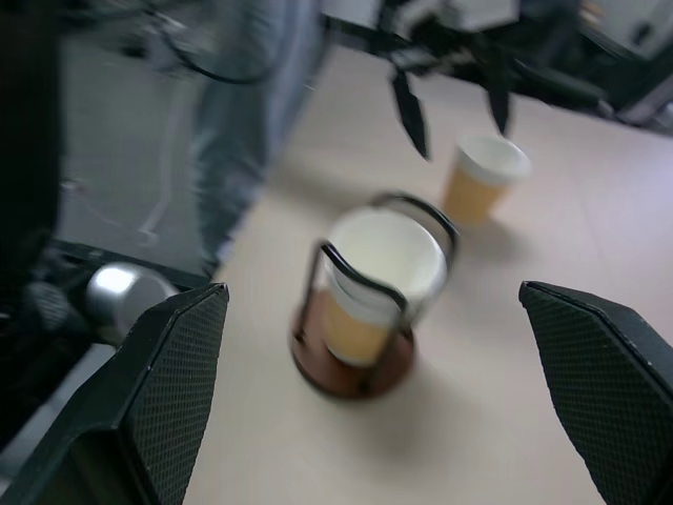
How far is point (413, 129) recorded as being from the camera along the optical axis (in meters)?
0.37

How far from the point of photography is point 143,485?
60 millimetres

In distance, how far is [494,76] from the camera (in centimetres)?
33.8

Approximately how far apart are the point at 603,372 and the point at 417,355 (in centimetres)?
26.8

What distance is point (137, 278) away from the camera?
0.46m

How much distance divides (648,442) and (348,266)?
0.572 ft

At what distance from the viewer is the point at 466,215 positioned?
45.1 centimetres

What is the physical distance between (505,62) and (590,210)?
0.28 m

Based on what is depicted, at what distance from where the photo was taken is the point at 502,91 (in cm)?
34.0

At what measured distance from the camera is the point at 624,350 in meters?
0.07

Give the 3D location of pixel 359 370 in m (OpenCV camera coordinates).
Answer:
(0.020, 0.087, 0.303)

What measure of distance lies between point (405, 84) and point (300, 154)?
0.17 m

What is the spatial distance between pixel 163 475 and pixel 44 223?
0.36 metres

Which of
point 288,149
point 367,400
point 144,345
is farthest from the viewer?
point 288,149

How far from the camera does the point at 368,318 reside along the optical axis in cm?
25.3

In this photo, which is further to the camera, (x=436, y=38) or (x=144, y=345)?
(x=436, y=38)

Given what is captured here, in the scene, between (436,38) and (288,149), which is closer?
(436,38)

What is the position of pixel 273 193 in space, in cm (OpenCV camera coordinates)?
(-6.0, -6.2, 43.9)

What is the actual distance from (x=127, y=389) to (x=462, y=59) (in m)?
0.37

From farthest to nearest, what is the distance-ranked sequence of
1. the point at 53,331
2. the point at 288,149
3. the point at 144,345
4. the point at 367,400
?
the point at 288,149, the point at 53,331, the point at 367,400, the point at 144,345

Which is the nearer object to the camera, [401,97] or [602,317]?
[602,317]

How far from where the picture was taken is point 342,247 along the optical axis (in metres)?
0.26

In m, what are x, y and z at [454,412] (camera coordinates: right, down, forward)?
(0.090, 0.117, 0.301)
